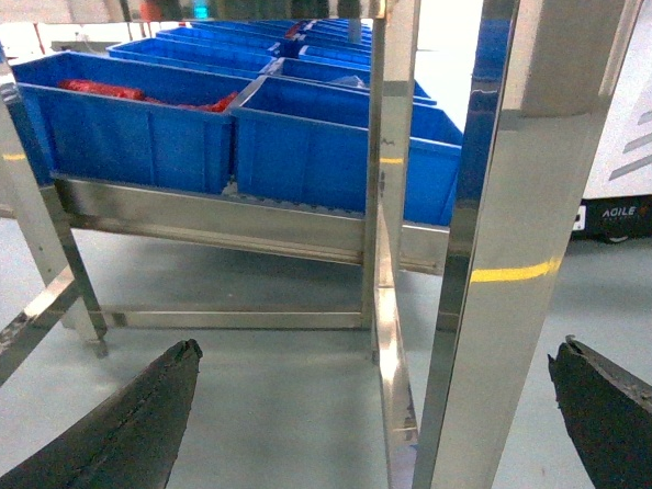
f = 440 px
I need to know if the spot at (142, 145) is closer than 40 inches to the camera.
A: Yes B: No
A
What's the depth of the spot at (513, 220) in this frame?
A: 12.1 inches B: 3.5 inches C: 6.6 inches D: 1.9 inches
C
What's the camera depth reading for the spot at (597, 450)?
A: 3.3 inches B: 5.3 inches
A
Give me the direct distance from the spot at (142, 145) to the spot at (513, 220).
A: 17.6 inches B: 9.7 inches C: 58.1 inches D: 32.0 inches
D
The spot at (616, 412): less than 7.3 inches from camera?
A: No B: Yes
B
For this image, determine the depth of the spot at (117, 175).
A: 74.2 inches B: 34.6 inches C: 16.1 inches
B
Determine whether the spot at (647, 120) is located at a distance greater than 30 inches from the camera.
A: No B: Yes
B
